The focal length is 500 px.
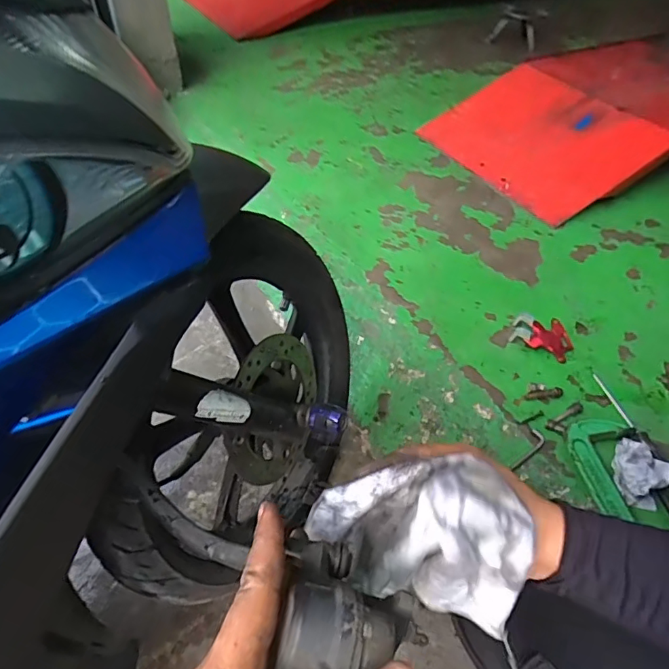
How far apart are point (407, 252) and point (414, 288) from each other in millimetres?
125

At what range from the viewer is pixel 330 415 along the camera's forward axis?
58.2 cm

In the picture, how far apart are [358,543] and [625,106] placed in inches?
63.97

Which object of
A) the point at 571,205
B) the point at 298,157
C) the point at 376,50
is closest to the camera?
the point at 571,205

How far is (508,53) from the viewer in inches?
86.58

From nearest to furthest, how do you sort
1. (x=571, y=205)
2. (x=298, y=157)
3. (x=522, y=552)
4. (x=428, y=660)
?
1. (x=522, y=552)
2. (x=428, y=660)
3. (x=571, y=205)
4. (x=298, y=157)

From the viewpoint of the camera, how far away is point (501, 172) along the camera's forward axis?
54.87 inches

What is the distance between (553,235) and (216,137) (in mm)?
998

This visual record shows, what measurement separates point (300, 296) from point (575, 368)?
1.835ft

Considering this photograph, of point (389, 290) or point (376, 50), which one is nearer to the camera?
point (389, 290)

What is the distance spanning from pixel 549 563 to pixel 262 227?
0.463 metres

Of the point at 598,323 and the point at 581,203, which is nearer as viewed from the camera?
the point at 598,323

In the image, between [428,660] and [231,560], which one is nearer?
[231,560]

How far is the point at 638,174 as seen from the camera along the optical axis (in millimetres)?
1331

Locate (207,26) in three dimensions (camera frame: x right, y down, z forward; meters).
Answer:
(-0.511, -1.242, 2.061)

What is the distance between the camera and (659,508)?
747 millimetres

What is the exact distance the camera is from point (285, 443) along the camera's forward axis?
61.0cm

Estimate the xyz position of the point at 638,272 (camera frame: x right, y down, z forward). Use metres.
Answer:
(0.710, -0.145, 1.166)

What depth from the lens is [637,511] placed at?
0.746 metres

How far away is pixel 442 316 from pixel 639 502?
1.518 feet

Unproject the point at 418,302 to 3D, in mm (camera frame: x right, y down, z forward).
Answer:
(174, -65, 1042)

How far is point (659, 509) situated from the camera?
0.745 meters

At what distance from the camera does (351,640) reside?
21.4 cm
